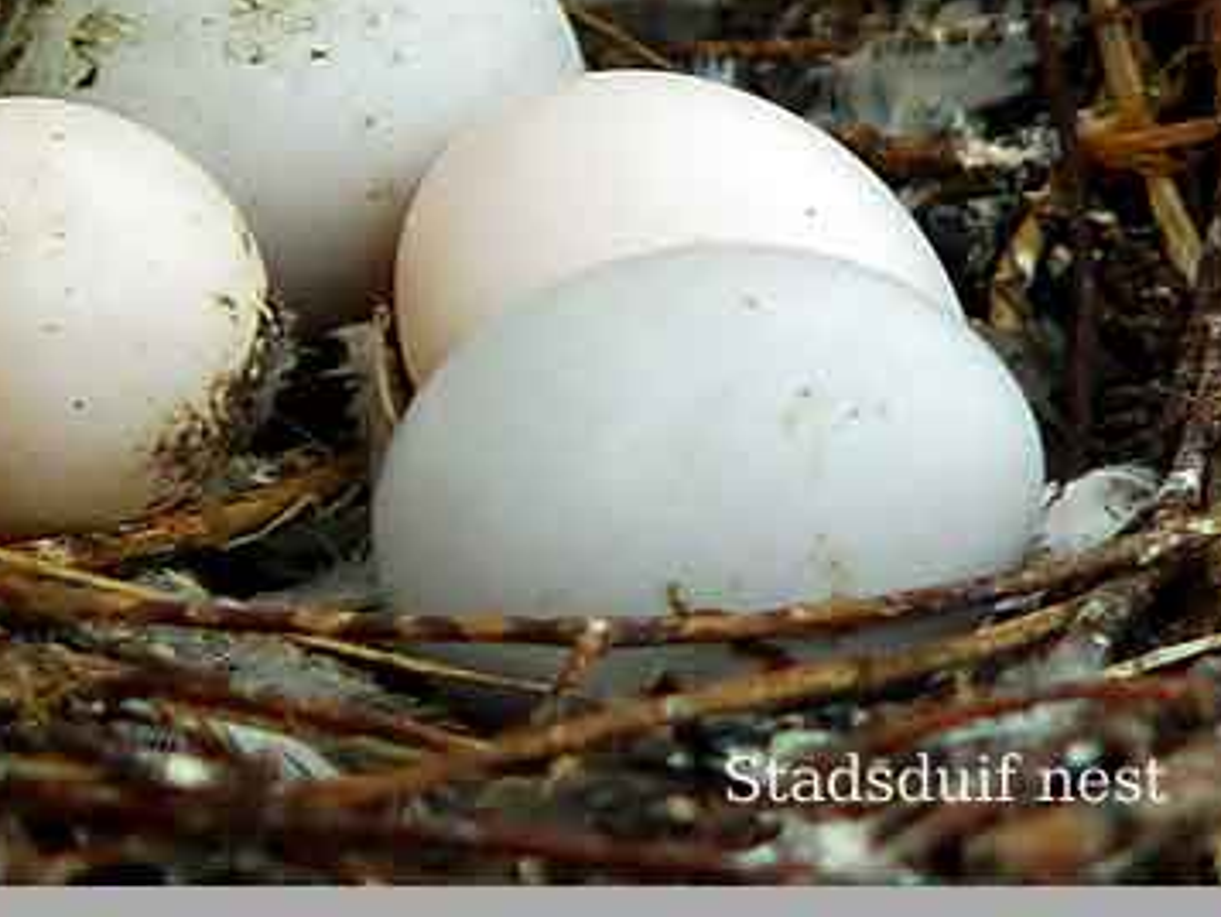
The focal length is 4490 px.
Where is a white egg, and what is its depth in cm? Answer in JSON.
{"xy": [702, 449], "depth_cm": 25.2}
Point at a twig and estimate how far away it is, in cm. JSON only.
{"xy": [330, 621], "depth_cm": 25.1}
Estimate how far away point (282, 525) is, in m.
0.29
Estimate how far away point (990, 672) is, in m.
0.25
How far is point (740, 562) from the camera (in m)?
0.25
